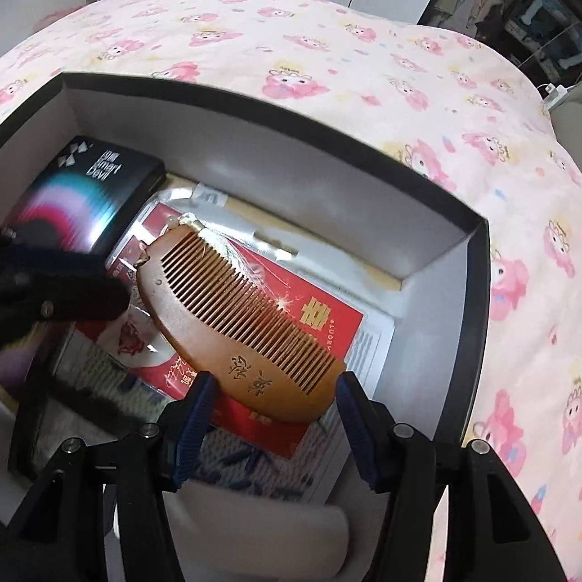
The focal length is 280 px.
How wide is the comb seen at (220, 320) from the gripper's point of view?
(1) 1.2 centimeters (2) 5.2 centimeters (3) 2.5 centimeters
(2) 5.2 centimeters
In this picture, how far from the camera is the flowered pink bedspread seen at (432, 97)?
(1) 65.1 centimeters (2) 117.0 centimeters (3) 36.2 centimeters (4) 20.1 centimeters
(3) 36.2 centimeters
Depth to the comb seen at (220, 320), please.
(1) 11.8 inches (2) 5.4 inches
(2) 5.4 inches
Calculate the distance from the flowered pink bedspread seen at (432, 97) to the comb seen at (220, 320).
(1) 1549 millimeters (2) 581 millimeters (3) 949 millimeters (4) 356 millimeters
(2) 581 millimeters
